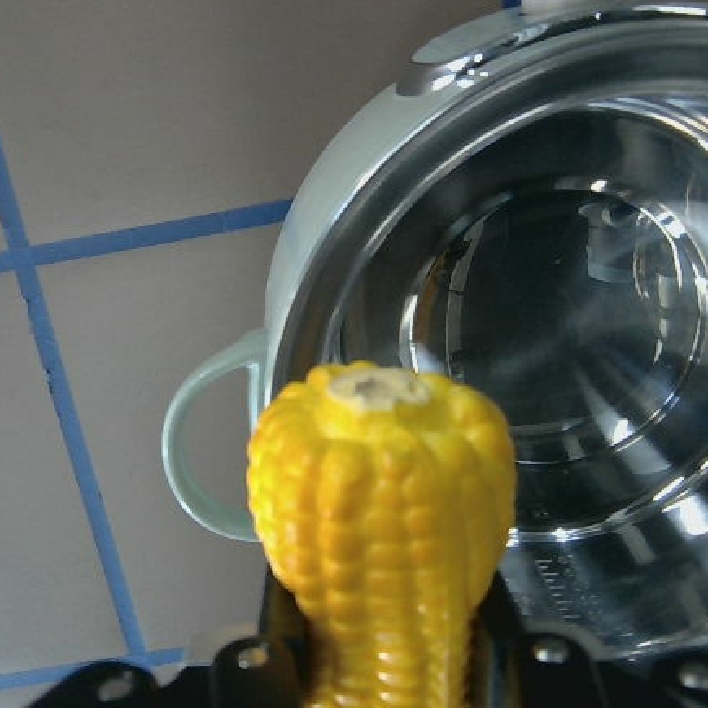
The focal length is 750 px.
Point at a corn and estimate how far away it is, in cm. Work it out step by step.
Pixel: (384, 472)
Endpoints: (257, 534), (506, 534)
Size in the image = 506 - 257 = 249 px
Physical size ~ 4.4 cm
Distance = focal length * physical size / size in the image = 750 * 4.4 / 249 = 13.3 cm
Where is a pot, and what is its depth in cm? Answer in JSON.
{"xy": [576, 218], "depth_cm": 32.7}
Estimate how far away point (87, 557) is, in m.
0.409
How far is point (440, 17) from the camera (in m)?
0.329
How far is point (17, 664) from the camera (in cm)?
43.0
